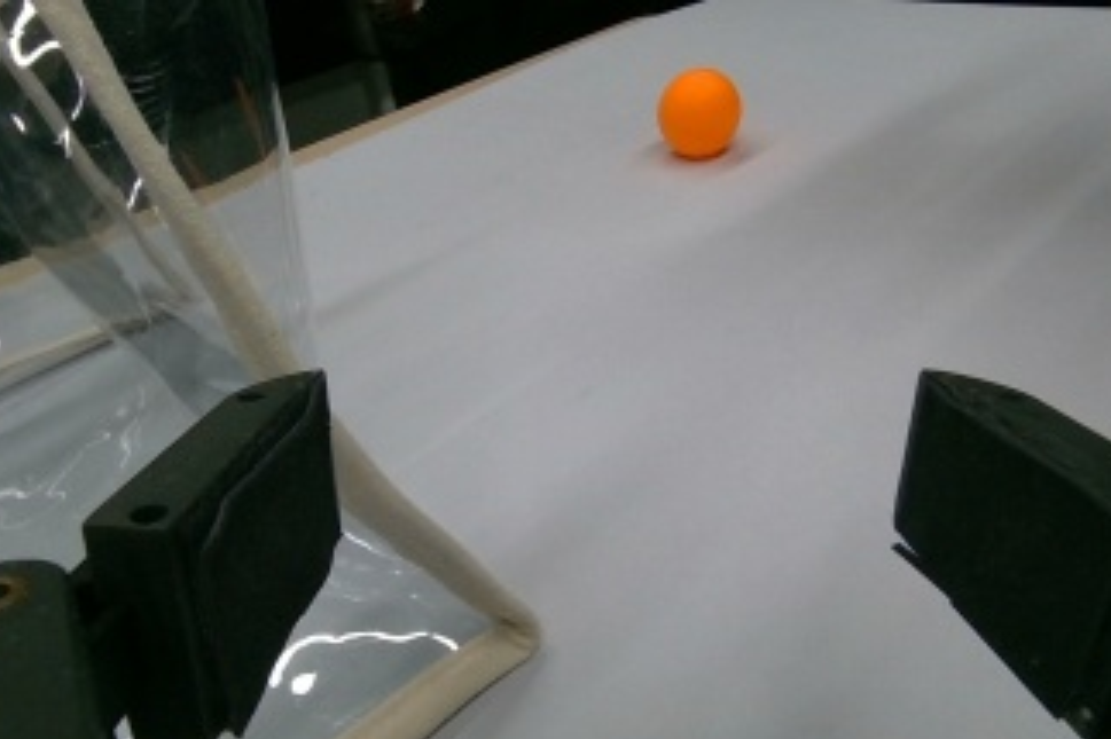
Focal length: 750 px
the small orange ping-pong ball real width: 39 mm
